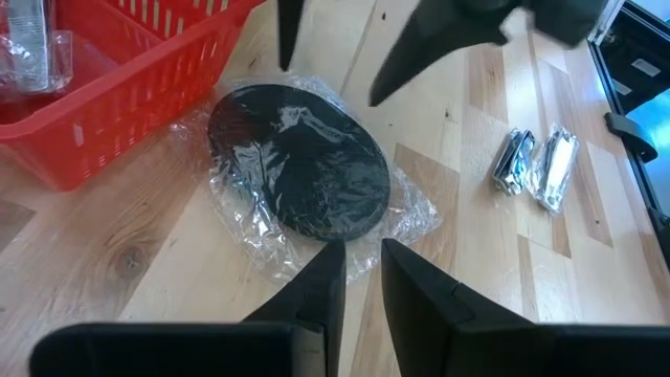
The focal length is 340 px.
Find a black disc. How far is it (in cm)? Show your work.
Position in the image: (306, 157)
Edge pixels: (230, 93), (376, 223)
Size in pixels = sqrt((376 - 230)^2 + (223 - 93)^2) = 195 px
Physical size: about 10.0 cm
Depth = focal length * physical size / size in pixels = 340 * 10.0 / 195 = 17.4 cm
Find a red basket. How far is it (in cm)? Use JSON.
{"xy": [142, 26], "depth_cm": 17.4}
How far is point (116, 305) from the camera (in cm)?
11.7
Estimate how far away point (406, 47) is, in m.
0.175
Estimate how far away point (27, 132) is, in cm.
8.0
